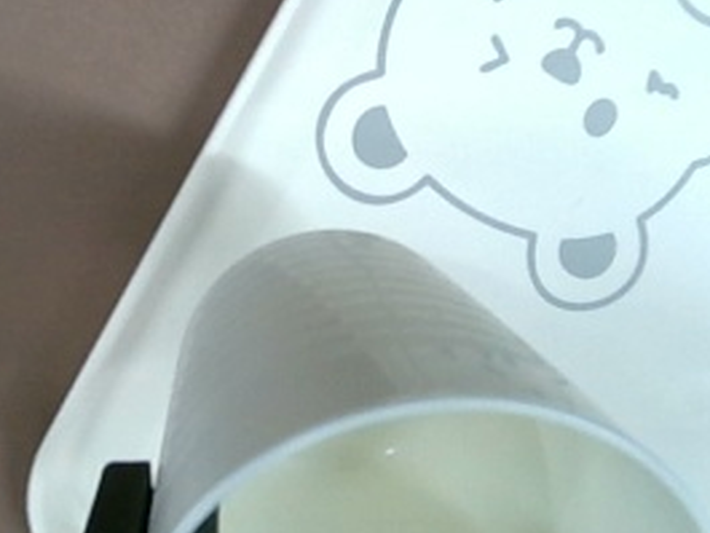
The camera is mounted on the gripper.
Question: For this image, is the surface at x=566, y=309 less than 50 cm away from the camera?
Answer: Yes.

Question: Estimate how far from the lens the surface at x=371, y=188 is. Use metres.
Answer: Around 0.248 m.

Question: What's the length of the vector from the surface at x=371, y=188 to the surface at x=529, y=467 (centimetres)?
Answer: Around 8.6 cm.

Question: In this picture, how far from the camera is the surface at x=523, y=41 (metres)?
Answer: Around 0.247 m.

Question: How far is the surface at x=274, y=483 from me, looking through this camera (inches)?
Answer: Around 8.1 in.

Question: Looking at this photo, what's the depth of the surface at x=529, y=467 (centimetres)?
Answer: Around 18.5 cm.

